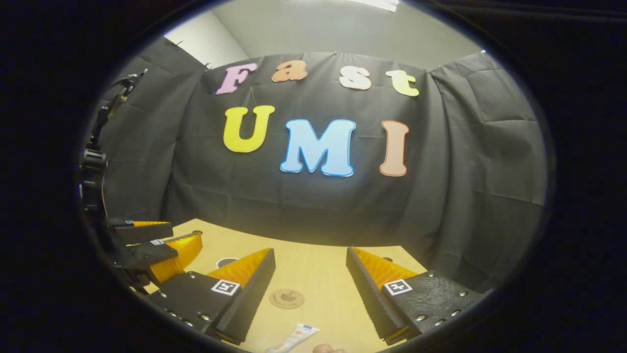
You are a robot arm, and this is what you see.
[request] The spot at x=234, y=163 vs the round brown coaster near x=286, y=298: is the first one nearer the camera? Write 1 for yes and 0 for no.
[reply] 0
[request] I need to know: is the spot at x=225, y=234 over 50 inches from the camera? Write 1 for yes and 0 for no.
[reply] 0
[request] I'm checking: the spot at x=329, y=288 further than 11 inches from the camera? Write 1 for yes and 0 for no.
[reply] 1
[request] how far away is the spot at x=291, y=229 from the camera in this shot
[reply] Seen from the camera, the spot at x=291, y=229 lies at a depth of 29.2 inches.
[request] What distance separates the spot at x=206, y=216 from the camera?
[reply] The camera is separated from the spot at x=206, y=216 by 30.5 inches.
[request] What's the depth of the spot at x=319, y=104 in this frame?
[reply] The spot at x=319, y=104 is at a depth of 28.5 inches.
